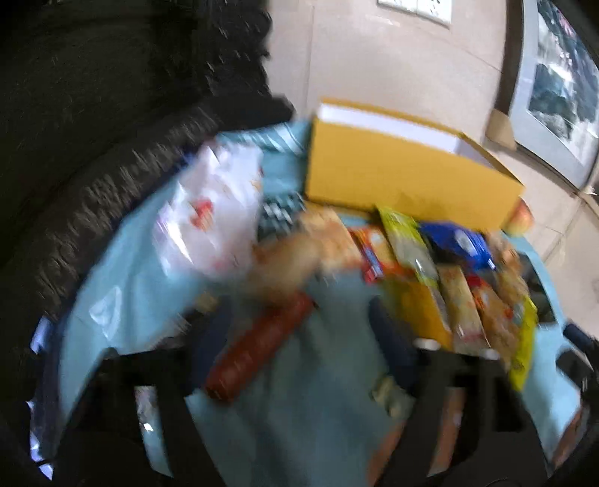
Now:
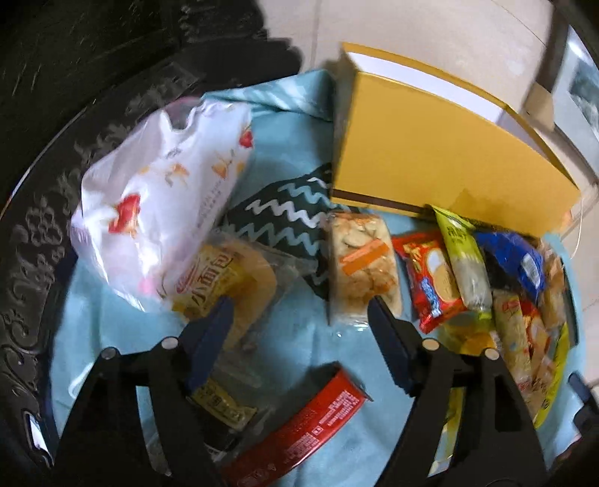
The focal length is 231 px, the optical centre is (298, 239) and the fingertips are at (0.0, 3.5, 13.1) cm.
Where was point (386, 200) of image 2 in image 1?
[344, 203]
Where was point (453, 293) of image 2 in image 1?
[391, 259]
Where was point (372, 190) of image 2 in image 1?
[333, 197]
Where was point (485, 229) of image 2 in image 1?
[425, 222]
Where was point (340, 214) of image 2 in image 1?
[311, 213]
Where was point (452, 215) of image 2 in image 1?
[396, 213]
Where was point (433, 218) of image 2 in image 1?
[377, 213]
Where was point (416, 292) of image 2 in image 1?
[363, 260]
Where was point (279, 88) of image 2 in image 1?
[274, 132]
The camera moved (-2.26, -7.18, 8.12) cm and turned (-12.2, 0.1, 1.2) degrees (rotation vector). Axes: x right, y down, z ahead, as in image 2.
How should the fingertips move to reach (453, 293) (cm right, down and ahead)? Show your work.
Match in image 1: (391, 259)
Lens distortion: too large to triangulate
Depth ≈ 14.6 cm
Right of the camera ≈ 12.0 cm
Down from the camera ≈ 4.3 cm
Offset = (right, down, depth) − fingertips = (12.0, 4.3, 14.6) − (0.0, 3.5, 13.1) = (12.0, 0.8, 1.5) cm
Would closing now pinch that exact spot? no
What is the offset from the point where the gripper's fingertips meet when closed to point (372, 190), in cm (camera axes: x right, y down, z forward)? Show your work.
Match in image 1: (333, 197)
Lens distortion: small
Without the rotation = (333, 197) rotated by (12.2, -0.1, -1.2) degrees = (333, 143)
Parallax in y = 143 − 190 = -47 px
Pixels from centre = 143 − 239 = -96 px
Depth = (focal length × move down − pixels from centre × move ahead) / parallax = (231 × (-7.18) − (-96) × 8.12) / (-47) = (-1658.58 − (-779.52)) / (-47) = -879.06 / (-47) = 18.7 cm
Right of the camera ≈ 6.3 cm
Down from the camera ≈ -4.1 cm
Offset = (right, down, depth) − fingertips = (6.3, -4.1, 18.7) − (0.0, 3.5, 13.1) = (6.3, -7.6, 5.6) cm
Would closing now pinch that exact spot? no
